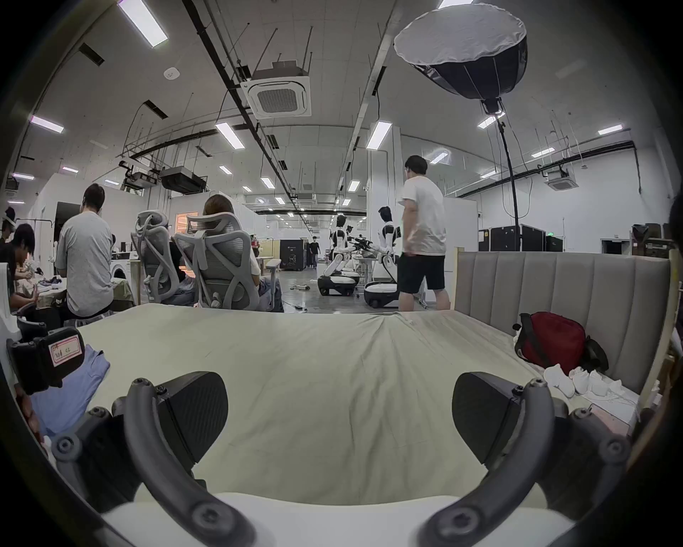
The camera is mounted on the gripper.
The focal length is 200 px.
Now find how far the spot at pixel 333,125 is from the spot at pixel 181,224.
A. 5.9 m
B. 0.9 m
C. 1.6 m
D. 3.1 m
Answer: A
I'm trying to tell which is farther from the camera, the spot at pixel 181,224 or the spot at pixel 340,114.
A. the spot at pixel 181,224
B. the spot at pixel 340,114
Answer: A
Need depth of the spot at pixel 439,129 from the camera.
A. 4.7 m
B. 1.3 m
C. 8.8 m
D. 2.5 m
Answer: A
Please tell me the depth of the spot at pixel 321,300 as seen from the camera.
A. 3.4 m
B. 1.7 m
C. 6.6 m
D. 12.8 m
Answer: A
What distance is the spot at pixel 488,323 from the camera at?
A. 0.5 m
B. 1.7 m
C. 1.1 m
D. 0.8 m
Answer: D
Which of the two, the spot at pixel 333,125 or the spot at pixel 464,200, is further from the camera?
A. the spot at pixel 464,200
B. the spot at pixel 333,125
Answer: B
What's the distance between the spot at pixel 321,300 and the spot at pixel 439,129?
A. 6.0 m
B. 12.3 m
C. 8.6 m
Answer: A
